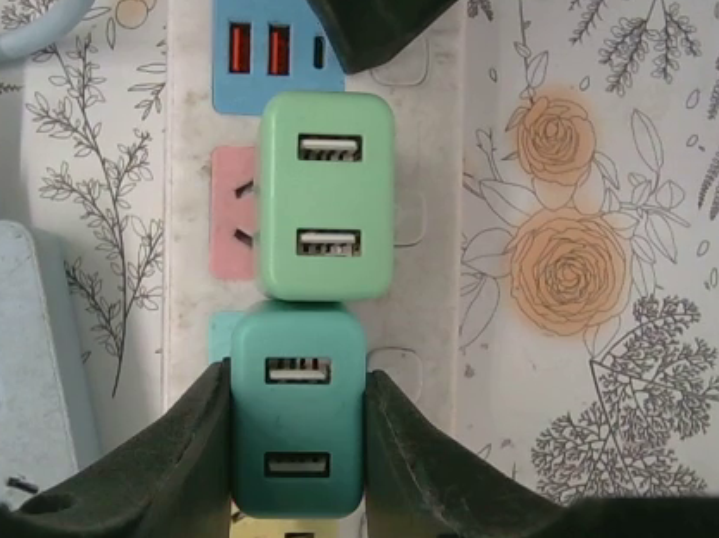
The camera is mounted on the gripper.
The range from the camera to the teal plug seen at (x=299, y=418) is 12.9 cm.
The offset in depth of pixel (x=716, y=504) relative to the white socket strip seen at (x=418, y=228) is -14.5 cm.
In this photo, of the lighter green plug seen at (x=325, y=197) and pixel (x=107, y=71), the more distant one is pixel (x=107, y=71).
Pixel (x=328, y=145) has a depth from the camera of 13.3 cm.
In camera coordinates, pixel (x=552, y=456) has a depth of 21.8 cm.
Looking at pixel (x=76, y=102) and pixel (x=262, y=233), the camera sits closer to pixel (x=262, y=233).
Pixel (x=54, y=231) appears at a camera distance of 19.1 cm.
